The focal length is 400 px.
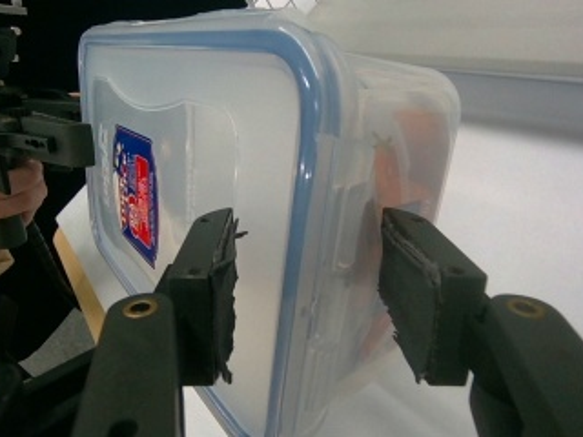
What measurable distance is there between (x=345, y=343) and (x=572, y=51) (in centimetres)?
23.5

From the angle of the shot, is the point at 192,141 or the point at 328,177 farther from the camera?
the point at 192,141

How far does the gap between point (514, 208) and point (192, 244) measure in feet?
0.61

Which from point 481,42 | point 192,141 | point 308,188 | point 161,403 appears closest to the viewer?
point 161,403

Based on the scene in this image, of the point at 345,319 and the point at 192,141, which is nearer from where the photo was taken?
the point at 345,319

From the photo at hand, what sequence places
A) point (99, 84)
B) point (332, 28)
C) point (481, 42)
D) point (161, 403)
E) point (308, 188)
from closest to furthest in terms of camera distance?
1. point (161, 403)
2. point (308, 188)
3. point (99, 84)
4. point (481, 42)
5. point (332, 28)

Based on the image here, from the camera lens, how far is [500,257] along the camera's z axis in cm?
20.0

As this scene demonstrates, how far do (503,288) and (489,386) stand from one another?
0.467ft

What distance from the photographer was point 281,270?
3.52 inches

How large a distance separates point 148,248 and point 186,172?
0.220 feet

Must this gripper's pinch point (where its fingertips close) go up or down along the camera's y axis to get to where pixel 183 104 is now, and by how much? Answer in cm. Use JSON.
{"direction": "up", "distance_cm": 4.8}

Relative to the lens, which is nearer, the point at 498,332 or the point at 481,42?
the point at 498,332

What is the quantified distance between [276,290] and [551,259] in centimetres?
15.7

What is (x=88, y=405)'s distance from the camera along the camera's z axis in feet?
0.15

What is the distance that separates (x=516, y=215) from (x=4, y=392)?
8.66 inches

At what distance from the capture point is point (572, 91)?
22.7 cm

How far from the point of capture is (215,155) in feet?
0.41

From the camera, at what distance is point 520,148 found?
22.5 centimetres

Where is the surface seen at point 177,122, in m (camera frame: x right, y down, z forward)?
(-0.044, -0.037, 0.152)

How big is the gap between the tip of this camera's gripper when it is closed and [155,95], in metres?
0.10

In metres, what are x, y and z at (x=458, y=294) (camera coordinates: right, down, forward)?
(0.029, 0.013, 0.071)

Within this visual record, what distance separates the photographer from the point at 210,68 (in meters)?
0.11

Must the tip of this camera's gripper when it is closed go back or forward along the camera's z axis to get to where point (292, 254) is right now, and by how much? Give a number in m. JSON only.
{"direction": "back", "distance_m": 0.027}

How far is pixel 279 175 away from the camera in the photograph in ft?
0.30

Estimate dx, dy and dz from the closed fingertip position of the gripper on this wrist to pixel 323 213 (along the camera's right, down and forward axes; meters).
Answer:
(0.003, -0.007, -0.028)

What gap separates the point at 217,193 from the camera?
127mm

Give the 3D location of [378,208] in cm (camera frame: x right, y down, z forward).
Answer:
(2.1, -0.2, 9.9)
